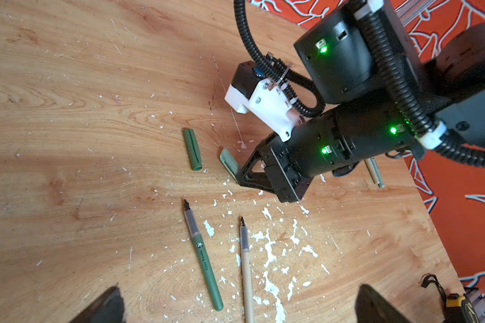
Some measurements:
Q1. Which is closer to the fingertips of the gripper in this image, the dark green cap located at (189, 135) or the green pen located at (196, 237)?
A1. green pen

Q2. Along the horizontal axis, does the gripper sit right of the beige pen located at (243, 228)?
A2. no

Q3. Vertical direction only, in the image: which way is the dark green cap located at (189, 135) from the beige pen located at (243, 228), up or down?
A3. up

